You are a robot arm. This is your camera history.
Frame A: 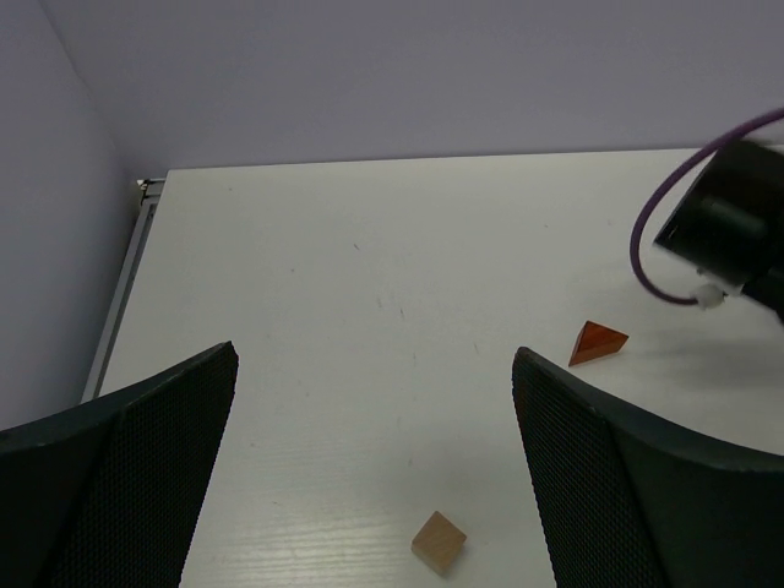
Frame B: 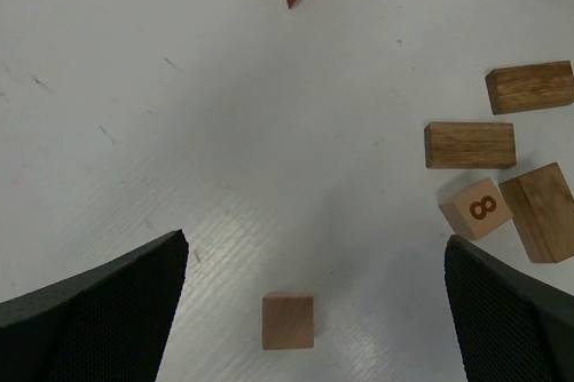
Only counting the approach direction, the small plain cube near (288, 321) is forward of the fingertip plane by 0.026 m.
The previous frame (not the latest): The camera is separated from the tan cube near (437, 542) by 0.356 m.
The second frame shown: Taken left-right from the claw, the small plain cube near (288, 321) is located 0.019 m to the left.
